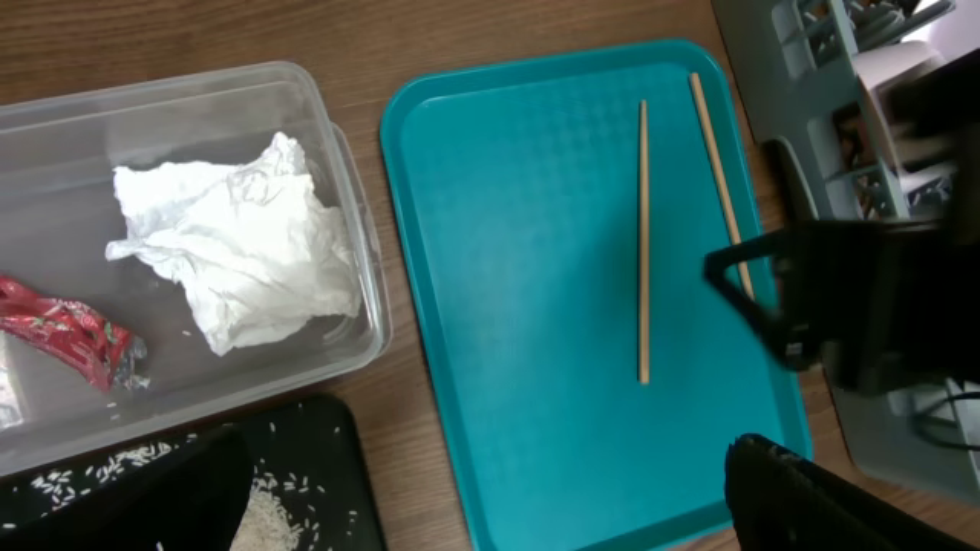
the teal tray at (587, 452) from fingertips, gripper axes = right by 0.08 metres; down by 0.24 metres; forward by 0.23 metres
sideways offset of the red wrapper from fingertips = left by 0.28 metres
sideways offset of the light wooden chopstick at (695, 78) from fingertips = right by 0.18 metres
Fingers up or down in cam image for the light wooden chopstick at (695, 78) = up
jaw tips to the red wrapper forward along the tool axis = 0.20 metres
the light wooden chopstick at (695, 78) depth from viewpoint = 0.44 metres
